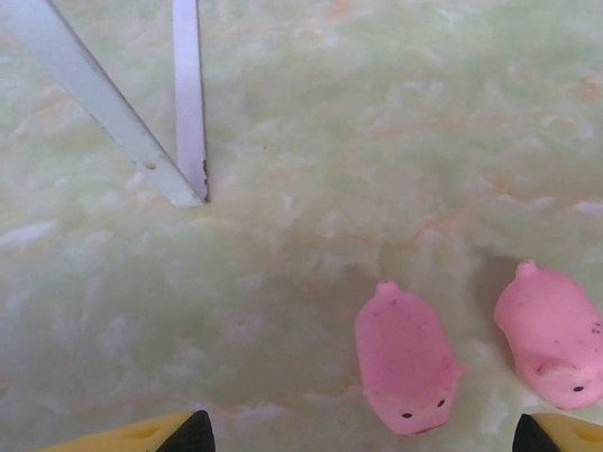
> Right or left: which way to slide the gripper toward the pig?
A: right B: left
A
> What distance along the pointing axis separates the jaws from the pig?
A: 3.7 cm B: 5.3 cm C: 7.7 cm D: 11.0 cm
A
